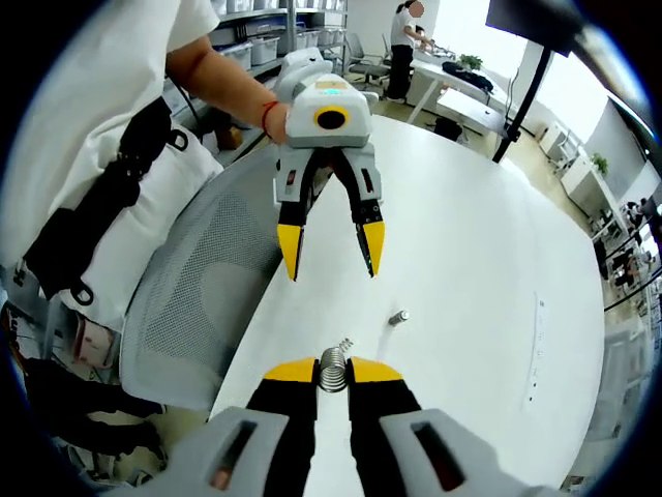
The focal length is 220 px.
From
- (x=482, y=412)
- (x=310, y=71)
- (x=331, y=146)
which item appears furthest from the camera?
(x=482, y=412)

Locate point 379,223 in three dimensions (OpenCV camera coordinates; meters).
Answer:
(0.040, -0.031, 0.192)

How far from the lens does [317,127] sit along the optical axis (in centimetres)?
16.0

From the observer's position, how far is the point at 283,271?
362 millimetres

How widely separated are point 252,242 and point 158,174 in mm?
204

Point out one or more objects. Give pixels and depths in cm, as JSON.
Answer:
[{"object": "held spring", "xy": [333, 364], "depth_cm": 10.6}]

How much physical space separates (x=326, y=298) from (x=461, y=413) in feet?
1.050

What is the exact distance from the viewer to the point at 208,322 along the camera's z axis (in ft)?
0.961

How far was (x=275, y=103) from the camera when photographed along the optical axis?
21.6 centimetres

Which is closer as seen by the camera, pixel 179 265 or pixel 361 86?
pixel 179 265

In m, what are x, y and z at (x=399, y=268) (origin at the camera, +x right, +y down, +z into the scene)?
(0.115, 0.020, 0.373)

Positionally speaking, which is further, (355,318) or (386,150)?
(386,150)

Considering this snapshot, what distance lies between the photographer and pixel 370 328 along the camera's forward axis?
32.5 cm

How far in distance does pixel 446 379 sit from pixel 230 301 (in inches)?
15.14

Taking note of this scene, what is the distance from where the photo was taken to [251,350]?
0.301 m

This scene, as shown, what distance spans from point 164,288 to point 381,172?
489 millimetres

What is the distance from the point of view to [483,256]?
0.390 meters

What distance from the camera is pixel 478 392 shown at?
0.268 m
